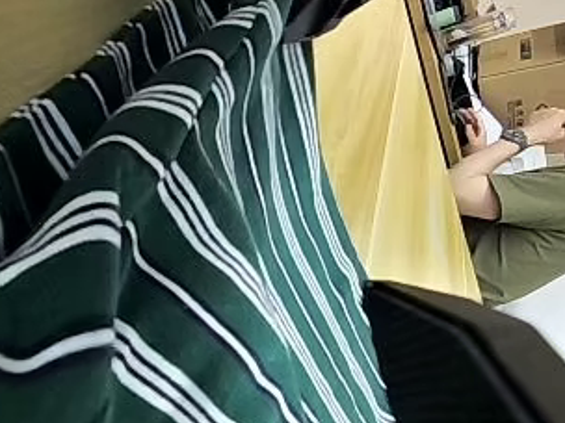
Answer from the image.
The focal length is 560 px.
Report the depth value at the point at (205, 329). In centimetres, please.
11.6 cm, roughly.
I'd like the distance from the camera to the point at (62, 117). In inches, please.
Estimated at 4.8 in.
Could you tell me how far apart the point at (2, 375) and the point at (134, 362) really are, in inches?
roughly 1.2 in
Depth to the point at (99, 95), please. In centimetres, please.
I'd say 13.5 cm.
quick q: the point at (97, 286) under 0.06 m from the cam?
no
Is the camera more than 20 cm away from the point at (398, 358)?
no
